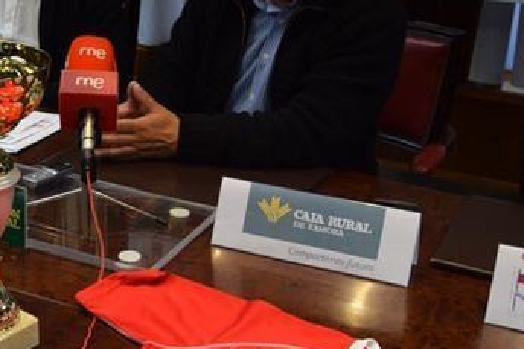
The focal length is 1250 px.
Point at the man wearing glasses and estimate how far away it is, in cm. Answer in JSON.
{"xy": [274, 41], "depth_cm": 226.1}
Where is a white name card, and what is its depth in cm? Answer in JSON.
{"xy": [317, 230], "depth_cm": 160.7}
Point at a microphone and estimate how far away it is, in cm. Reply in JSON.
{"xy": [89, 95], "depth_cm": 160.8}
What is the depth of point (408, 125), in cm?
242.5
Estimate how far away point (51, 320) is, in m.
1.493
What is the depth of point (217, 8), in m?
2.318
